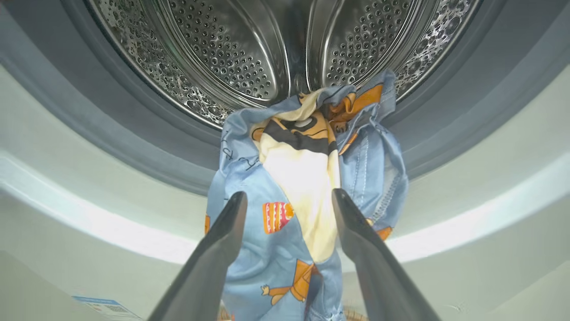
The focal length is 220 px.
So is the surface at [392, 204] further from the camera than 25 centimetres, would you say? no
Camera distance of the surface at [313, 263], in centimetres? 15.6 centimetres
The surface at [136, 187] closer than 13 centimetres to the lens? no
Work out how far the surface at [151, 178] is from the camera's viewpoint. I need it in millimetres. 185 millimetres
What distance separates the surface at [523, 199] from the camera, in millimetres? 160 millimetres
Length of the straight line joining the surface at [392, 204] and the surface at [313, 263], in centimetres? 6.9 centimetres
